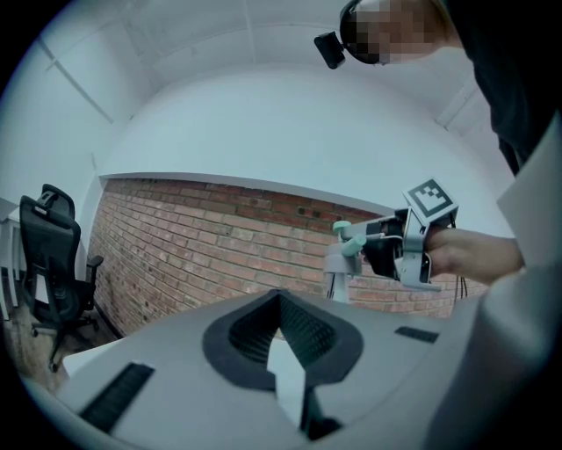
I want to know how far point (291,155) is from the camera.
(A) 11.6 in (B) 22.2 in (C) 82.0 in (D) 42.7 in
B
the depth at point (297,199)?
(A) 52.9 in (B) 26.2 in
B
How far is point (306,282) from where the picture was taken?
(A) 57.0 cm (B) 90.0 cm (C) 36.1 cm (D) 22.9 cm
A
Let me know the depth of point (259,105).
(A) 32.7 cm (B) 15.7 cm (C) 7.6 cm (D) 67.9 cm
D
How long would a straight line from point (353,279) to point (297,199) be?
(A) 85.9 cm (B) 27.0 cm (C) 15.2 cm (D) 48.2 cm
D
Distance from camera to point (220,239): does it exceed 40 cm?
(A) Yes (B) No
A
